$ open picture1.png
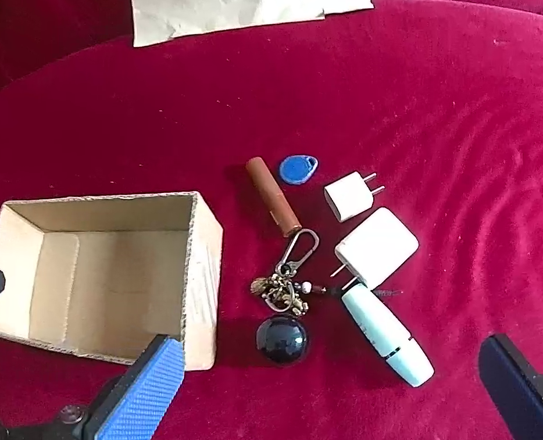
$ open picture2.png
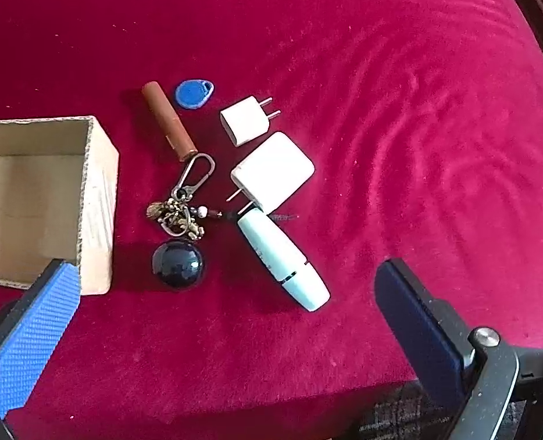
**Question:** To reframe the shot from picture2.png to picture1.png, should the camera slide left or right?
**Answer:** left

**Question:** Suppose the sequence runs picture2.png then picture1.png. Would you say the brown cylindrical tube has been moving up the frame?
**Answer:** no

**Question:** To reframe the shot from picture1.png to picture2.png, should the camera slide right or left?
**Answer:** right

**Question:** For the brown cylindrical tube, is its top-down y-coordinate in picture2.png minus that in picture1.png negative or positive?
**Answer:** negative

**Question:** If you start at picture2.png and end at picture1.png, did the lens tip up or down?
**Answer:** up

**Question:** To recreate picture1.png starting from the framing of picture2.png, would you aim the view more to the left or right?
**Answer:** left

